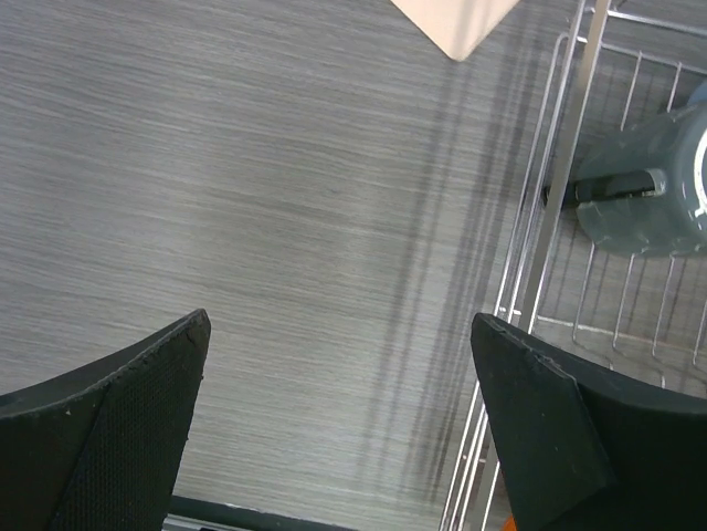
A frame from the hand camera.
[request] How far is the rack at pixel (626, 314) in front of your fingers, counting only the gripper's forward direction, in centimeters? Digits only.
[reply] 9.8
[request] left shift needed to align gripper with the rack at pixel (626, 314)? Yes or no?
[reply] no
